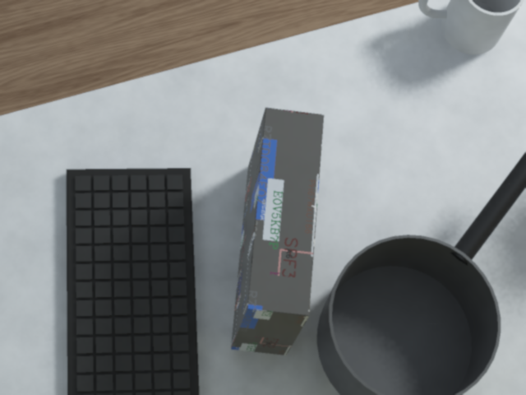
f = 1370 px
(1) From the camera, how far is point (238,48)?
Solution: 2.39 meters.
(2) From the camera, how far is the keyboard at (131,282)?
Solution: 1.39 meters.
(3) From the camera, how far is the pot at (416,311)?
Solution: 1.43 meters.
